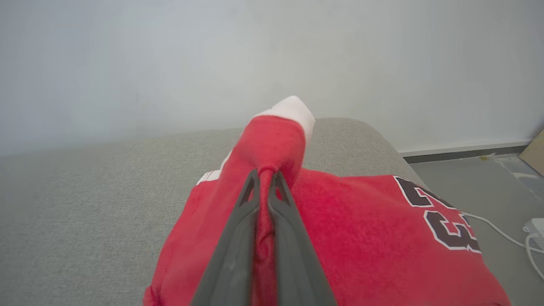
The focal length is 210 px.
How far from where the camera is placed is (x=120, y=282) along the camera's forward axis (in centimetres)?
15.9

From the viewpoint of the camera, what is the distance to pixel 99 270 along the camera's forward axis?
164mm

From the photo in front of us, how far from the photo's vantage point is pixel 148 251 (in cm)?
17.6

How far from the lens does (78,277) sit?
160mm
